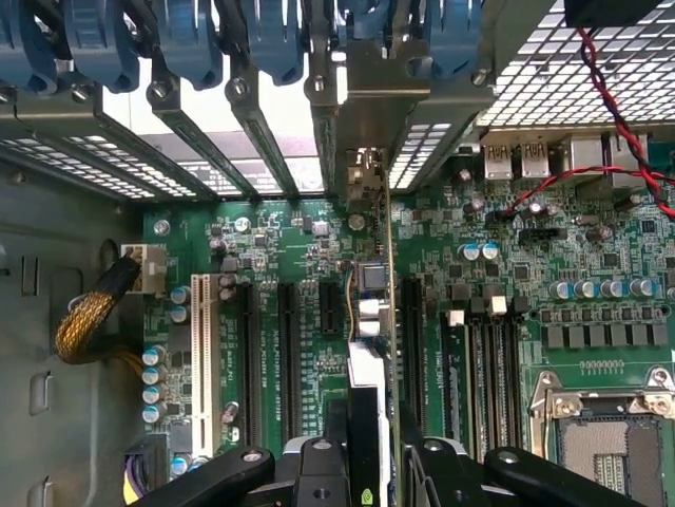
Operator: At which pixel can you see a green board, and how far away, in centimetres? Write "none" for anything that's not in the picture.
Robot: <264, 227>, 21.3 centimeters
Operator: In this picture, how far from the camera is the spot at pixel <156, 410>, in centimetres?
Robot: around 20.0 centimeters
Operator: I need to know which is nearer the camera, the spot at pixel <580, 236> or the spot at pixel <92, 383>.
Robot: the spot at pixel <92, 383>
